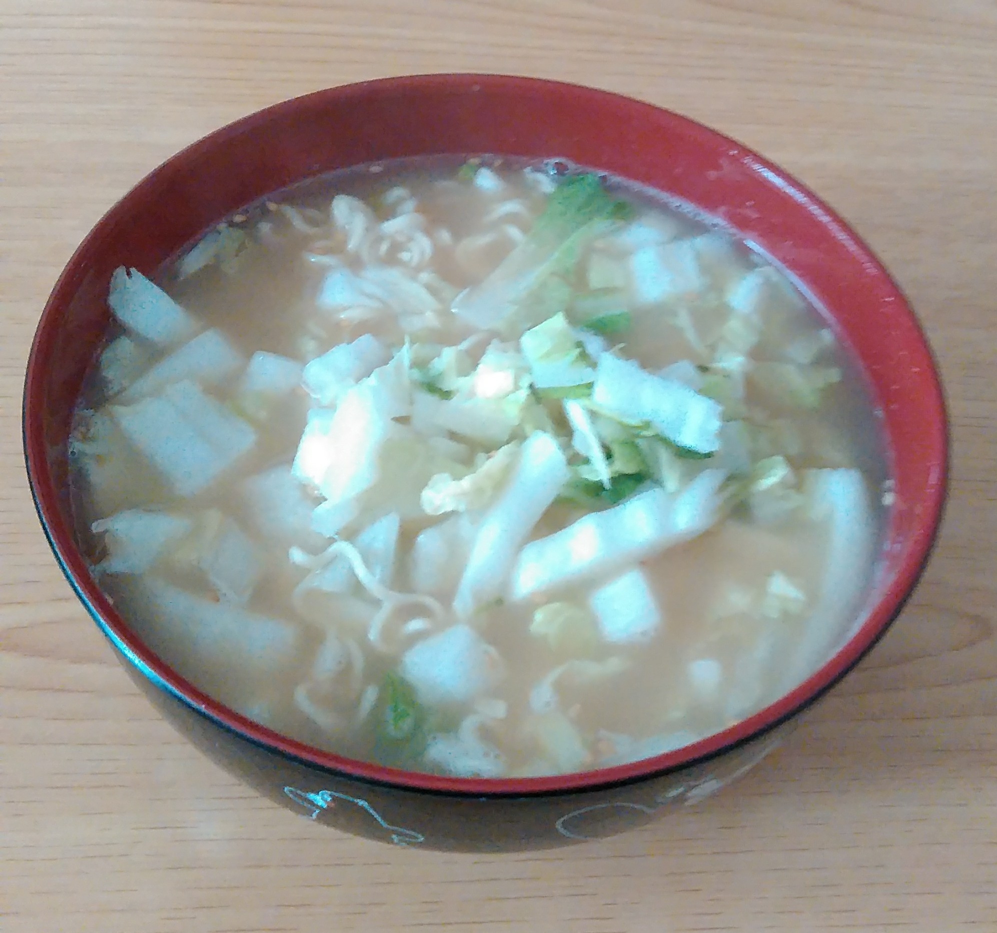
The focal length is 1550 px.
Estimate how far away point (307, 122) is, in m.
0.301
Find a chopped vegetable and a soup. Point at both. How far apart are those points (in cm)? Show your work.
Chopped vegetable: pixel (617, 537), depth: about 26.6 cm
Soup: pixel (476, 469), depth: about 27.3 cm
Offset across the image: about 2.7 cm
Depth offset = 27.3 - 26.6 = 0.7 cm
Straight-line distance = sqrt(offset across the image^2 + depth offset^2) = sqrt(2.7^2 + 0.7^2) = 2.8 cm
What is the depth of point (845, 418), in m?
0.292
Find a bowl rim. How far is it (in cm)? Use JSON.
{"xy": [482, 785], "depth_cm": 21.6}
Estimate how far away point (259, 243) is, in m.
0.314
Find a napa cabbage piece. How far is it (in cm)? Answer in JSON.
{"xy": [839, 563], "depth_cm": 27.1}
